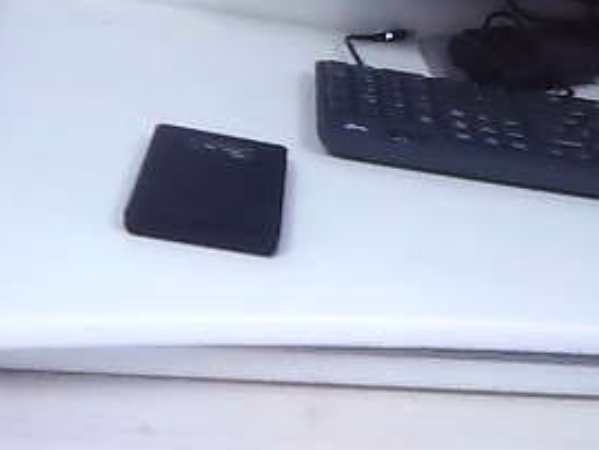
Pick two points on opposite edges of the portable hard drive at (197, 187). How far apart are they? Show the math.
True size ~ 7.9 cm
Edges: (137, 177), (282, 202)
Size in pixels = sqrt((282 - 137)**2 + (202 - 177)**2) = 147 px
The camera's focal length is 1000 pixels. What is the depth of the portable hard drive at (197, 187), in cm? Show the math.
Depth = focal length * true size / size in pixels = 1000 * 7.9 / 147 = 53.7 cm
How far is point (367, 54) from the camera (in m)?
0.819
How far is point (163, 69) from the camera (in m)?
0.704
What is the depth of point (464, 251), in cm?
57.3
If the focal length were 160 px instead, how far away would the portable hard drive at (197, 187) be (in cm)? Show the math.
Depth = focal length * true size / size in pixels = 160 * 7.9 / 147 = 8.6 cm
